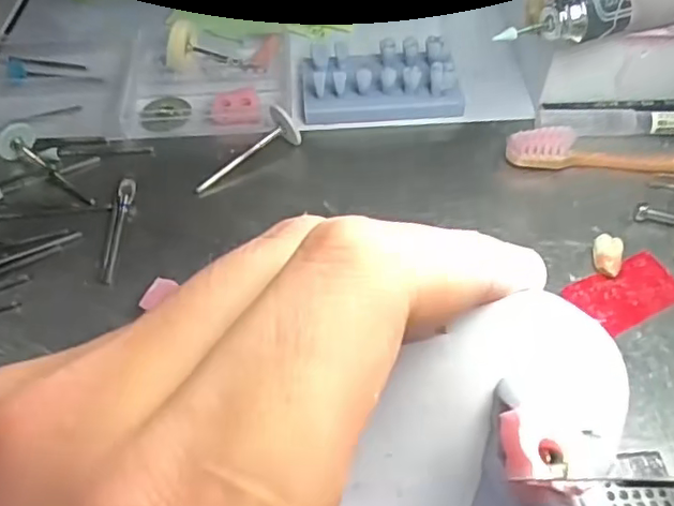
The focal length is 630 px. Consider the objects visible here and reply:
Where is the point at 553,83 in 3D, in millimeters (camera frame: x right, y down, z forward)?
(91, -71, 263)

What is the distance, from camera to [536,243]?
228mm

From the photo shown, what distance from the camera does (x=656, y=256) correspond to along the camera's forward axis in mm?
221

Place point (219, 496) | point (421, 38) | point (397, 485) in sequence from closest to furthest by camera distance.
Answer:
point (219, 496), point (397, 485), point (421, 38)

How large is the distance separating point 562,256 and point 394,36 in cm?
12.6

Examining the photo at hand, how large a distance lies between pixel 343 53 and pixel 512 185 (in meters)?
0.10

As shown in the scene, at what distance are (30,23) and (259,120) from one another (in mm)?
148

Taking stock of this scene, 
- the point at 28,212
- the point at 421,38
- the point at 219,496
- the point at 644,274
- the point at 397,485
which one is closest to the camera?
the point at 219,496

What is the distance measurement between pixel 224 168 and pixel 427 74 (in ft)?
0.31

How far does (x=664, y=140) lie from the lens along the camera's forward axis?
10.32 inches

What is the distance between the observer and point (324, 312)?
7.9 centimetres

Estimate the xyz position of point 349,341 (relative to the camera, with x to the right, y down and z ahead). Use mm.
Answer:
(2, 11, 79)

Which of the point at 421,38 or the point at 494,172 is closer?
the point at 494,172

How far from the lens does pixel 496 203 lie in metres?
0.24

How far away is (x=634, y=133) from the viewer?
0.850 ft

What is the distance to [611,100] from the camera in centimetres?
26.8

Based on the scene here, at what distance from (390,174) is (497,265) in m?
0.15

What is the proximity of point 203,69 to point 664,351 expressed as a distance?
8.93 inches

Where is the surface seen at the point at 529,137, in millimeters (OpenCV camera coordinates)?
(76, -46, 248)

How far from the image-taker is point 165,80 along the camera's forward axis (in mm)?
295

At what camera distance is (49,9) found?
337 mm

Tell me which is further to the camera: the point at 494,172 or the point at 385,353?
the point at 494,172

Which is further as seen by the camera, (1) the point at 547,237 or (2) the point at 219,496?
(1) the point at 547,237
